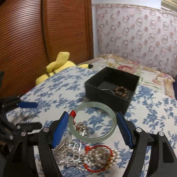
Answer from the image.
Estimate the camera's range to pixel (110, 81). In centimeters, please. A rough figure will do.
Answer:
31 cm
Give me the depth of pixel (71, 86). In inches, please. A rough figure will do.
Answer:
12 in
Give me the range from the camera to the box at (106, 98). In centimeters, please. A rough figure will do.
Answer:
20 cm
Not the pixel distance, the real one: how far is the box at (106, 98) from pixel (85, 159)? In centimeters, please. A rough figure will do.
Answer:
15 cm
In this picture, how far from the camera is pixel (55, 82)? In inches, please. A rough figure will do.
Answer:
14 in
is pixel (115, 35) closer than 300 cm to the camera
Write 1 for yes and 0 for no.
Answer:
1
